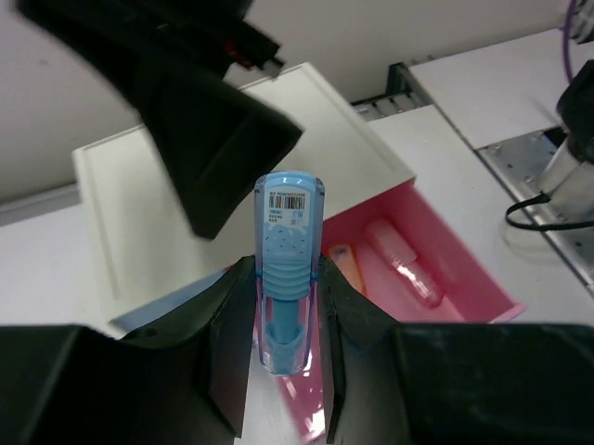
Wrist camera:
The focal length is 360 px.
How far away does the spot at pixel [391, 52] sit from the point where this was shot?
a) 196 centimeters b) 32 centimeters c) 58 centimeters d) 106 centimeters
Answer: c
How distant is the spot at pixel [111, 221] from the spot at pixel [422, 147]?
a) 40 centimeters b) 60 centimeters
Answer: a
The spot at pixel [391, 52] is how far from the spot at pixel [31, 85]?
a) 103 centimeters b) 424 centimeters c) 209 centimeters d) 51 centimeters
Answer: d
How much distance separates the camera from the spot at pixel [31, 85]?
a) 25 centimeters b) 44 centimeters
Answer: b
